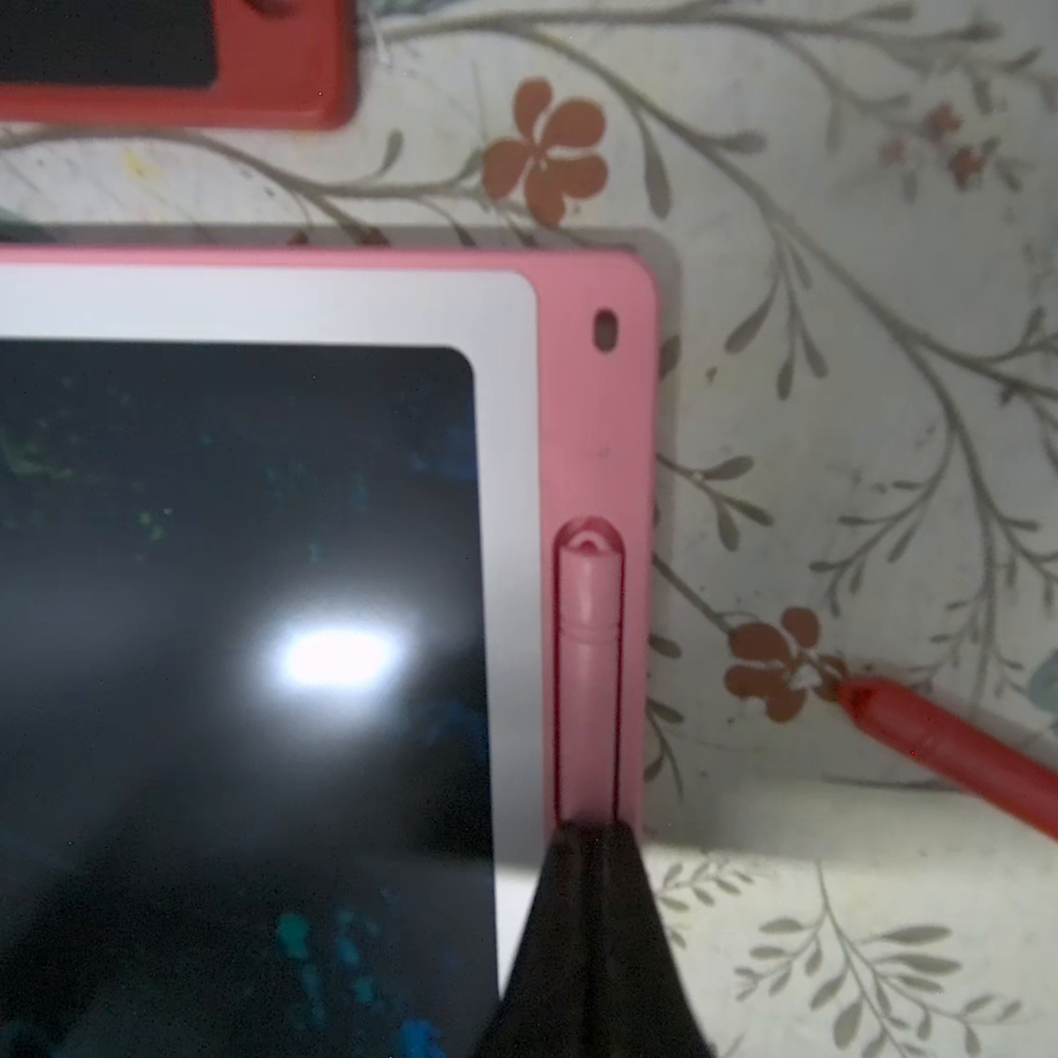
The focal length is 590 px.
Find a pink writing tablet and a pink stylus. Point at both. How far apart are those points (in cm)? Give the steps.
Pink writing tablet: at (504, 312), depth ≈ 7.6 cm
Pink stylus: at (589, 679), depth ≈ 8.7 cm
Offset in the image plane ≈ 4.8 cm
Depth offset = 8.7 − 7.6 = 1.1 cm
Straight-line distance = √(offset in the image plane² + depth offset²) = √(4.8² + 1.1²) = 4.9 cm
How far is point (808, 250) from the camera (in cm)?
7.6
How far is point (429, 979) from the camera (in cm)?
10.6
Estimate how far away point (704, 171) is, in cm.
7.5
